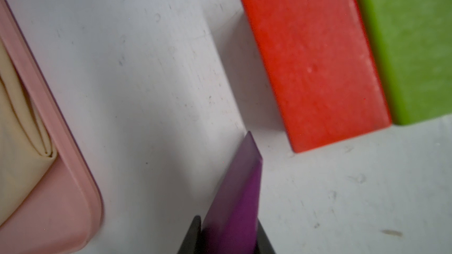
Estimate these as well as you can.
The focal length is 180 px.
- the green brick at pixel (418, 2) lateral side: right
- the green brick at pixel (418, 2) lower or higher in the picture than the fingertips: higher
